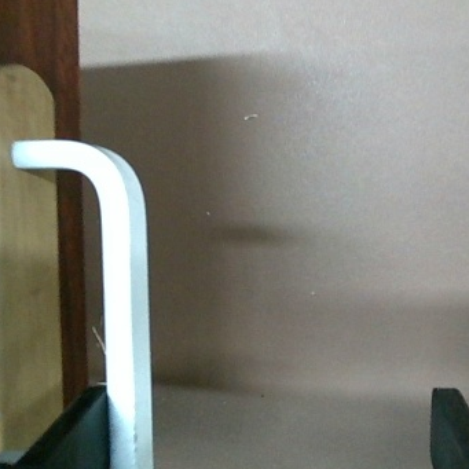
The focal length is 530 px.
I need the offset from my fingertips to the white handle along my own left/right, up/down and forward/back axes. Measure in cm. 4.2 cm left, 7.0 cm up, 1.7 cm back.
